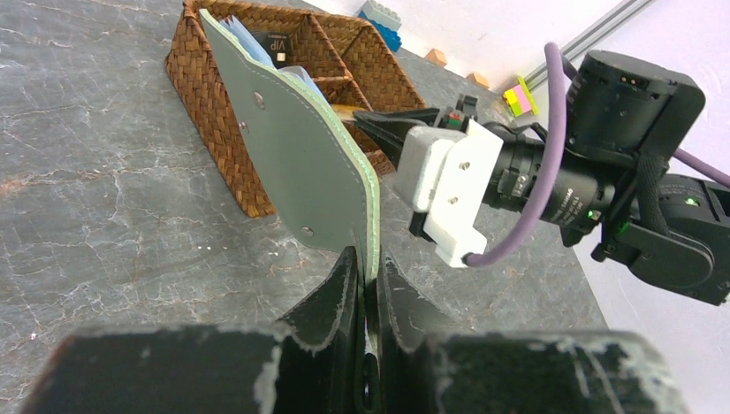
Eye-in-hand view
camera depth of the spot at pixel (501, 324) - 509 millimetres
estimated depth of the spot at pixel (422, 57) - 737 millimetres
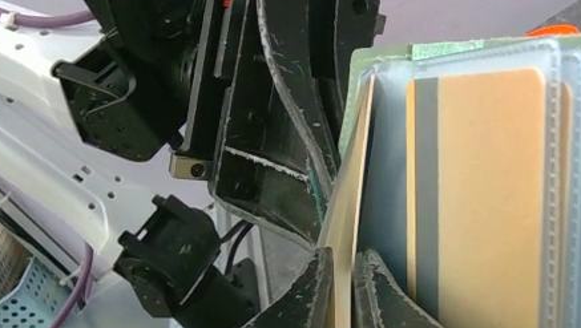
camera depth of the spot at pixel (326, 65) - 234 millimetres
estimated depth of the spot at pixel (337, 12) - 236 millimetres
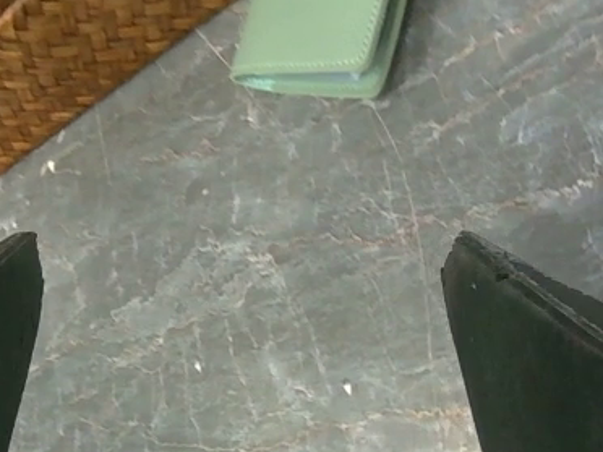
camera depth of the spot at pixel (205, 378) - 292 millimetres
estimated depth of the spot at pixel (290, 122) - 292 millimetres
